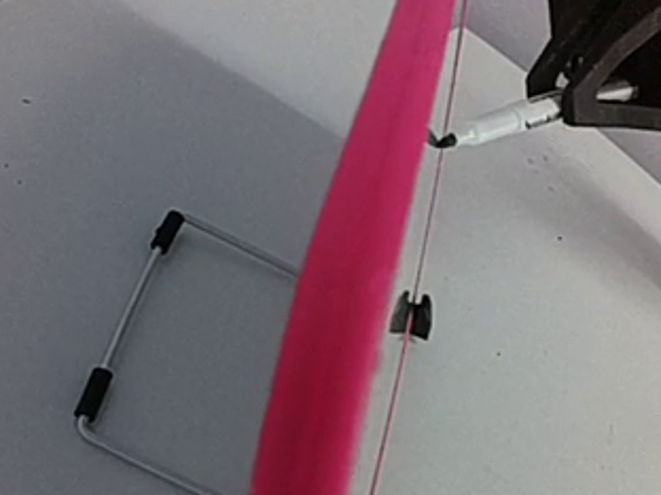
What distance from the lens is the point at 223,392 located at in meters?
0.374

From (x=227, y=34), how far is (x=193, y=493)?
387 millimetres

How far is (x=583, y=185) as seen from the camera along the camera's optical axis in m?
0.665

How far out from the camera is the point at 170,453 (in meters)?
0.340

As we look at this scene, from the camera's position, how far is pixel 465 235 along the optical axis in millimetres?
538

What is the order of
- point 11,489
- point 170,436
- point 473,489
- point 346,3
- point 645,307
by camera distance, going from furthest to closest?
point 346,3 > point 645,307 > point 473,489 > point 170,436 > point 11,489

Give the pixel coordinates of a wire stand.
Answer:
(96, 394)

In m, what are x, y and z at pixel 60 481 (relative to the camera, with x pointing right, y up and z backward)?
(-0.127, -0.108, -0.308)

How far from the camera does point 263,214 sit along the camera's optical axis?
0.466 meters

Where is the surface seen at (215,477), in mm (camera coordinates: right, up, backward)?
(-57, -114, -342)

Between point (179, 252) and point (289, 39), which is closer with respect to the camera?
point (179, 252)

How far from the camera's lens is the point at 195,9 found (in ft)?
1.922

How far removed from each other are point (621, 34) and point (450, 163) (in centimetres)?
34.6

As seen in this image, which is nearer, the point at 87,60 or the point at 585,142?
the point at 87,60

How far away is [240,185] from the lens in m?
0.474

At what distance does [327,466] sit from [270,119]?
0.484 meters

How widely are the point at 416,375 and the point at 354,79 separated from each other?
11.19 inches

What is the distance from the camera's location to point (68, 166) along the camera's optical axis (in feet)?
1.401
